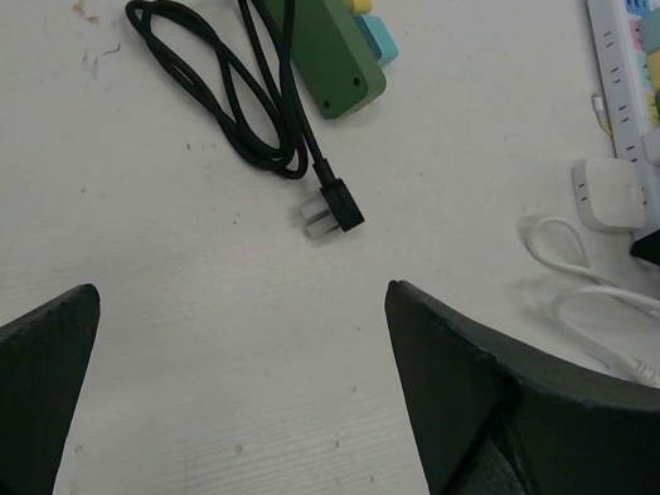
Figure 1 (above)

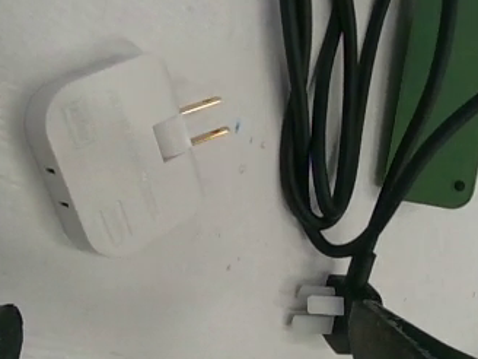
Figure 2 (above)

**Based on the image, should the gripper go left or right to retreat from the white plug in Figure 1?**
left

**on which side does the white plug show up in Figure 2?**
left

